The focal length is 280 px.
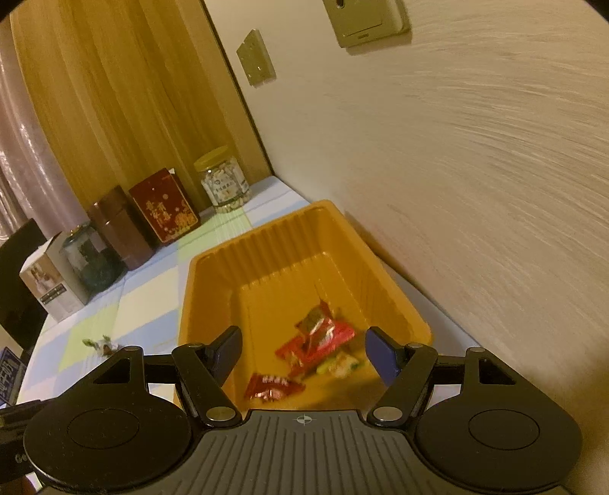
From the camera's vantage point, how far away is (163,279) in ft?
1.706

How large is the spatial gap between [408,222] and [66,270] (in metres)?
0.748

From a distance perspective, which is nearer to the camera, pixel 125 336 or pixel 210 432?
pixel 210 432

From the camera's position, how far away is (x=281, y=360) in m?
0.285

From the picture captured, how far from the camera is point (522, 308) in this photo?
0.151m

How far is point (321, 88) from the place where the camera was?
266 mm

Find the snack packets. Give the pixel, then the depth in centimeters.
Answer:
(324, 335), 25.4 centimeters

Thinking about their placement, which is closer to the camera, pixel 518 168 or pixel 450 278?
pixel 518 168

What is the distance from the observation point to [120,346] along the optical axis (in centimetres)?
40.2

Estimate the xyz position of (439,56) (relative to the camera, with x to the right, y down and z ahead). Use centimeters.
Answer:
(7.8, -11.7, 11.6)

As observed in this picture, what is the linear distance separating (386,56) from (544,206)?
141 millimetres

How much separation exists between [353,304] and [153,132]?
0.613 metres

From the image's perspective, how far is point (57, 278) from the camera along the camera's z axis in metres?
0.508

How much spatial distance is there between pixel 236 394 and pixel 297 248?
21.1 centimetres

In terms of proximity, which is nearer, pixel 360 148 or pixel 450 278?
pixel 450 278

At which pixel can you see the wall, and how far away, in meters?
(476, 171), 0.144 meters

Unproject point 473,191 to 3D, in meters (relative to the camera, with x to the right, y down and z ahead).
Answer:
(0.109, -0.046, 0.155)

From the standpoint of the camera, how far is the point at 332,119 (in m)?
0.284

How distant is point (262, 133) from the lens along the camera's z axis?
638 mm

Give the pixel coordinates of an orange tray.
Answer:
[361,266]
